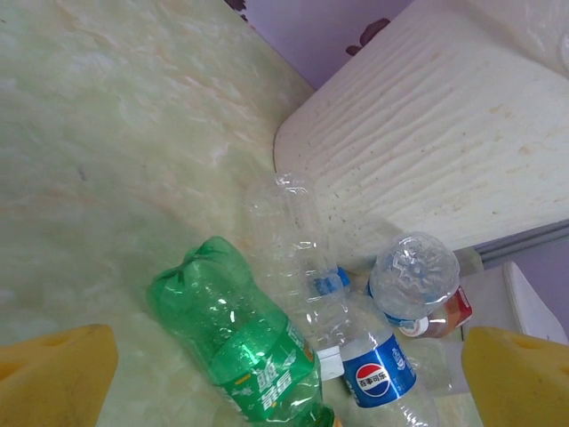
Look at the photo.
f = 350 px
- At which pixel can you see a crinkly green bottle, and how far away, in centimetres?
- (240,338), 19.2 cm
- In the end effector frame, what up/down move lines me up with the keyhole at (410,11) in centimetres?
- The camera can't see the keyhole from here.
